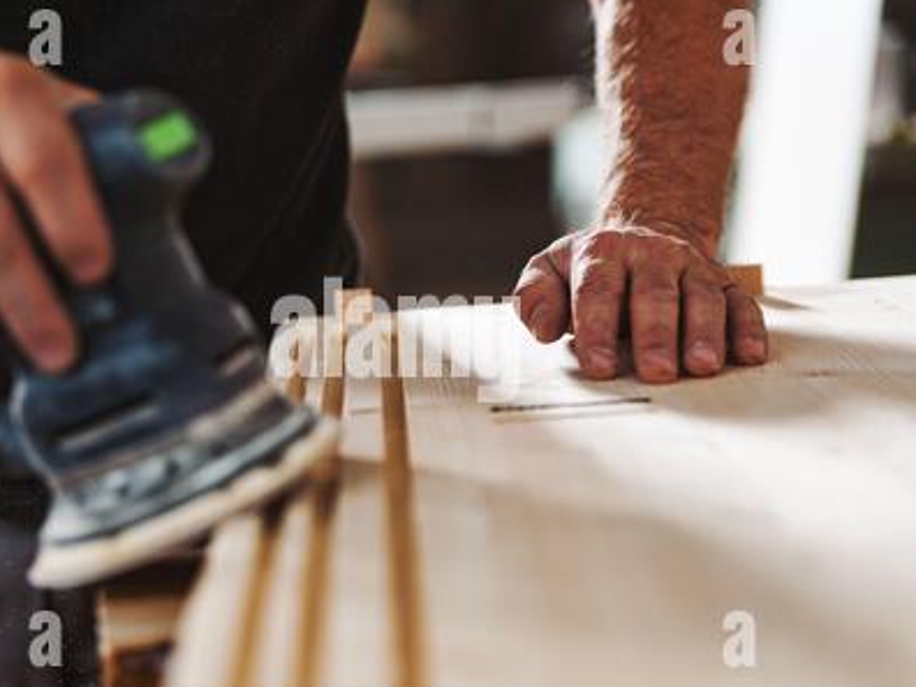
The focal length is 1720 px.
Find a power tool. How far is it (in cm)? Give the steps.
Pixel: (146, 378)
Opposite edges: (133, 567), (160, 95)
Size in pixels = sqrt((160 - 133)^2 + (567 - 95)^2) = 473 px
Physical size ≈ 19.0 cm
Distance = focal length * physical size / size in pixels = 1720 * 19.0 / 473 = 69.1 cm
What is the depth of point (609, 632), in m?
0.629
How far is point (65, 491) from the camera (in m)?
0.698
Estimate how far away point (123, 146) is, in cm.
66.5
